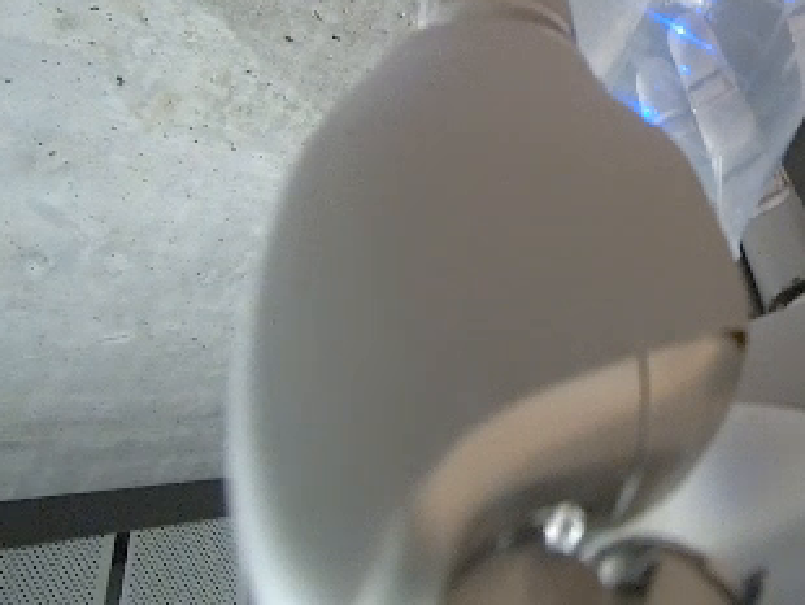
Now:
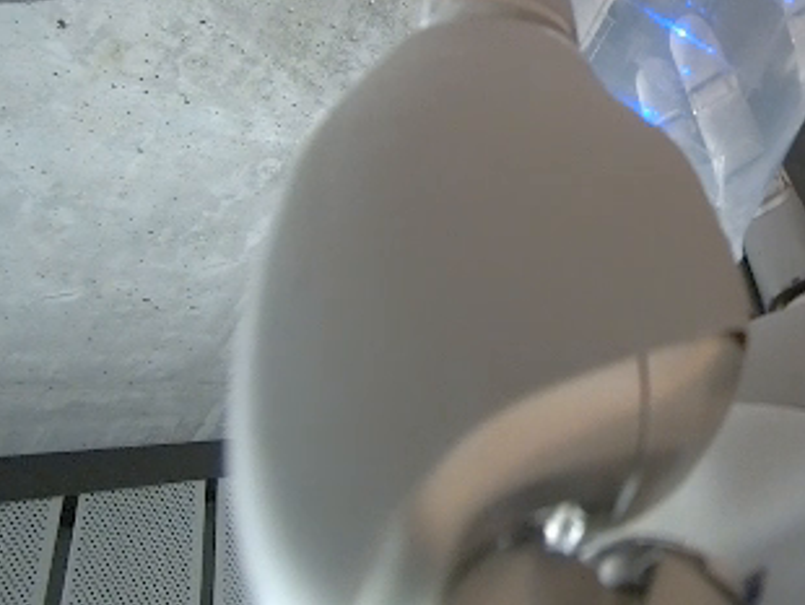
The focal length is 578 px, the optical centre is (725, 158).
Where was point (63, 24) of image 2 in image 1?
[121, 81]
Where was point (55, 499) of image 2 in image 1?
[108, 537]
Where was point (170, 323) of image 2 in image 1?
[215, 361]
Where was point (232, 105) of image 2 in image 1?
[275, 149]
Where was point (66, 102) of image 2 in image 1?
[122, 154]
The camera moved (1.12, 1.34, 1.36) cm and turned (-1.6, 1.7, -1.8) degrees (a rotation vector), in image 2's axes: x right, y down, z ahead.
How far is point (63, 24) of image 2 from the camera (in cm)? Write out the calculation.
Same point in image 1: (121, 81)
Lens distortion: small, but non-square pixels can throw off triangulation
Estimated depth ≈ 70.6 cm
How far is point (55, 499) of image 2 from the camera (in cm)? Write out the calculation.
Same point in image 1: (108, 537)
Lens distortion: small, but non-square pixels can throw off triangulation
Estimated depth ≈ 100.6 cm
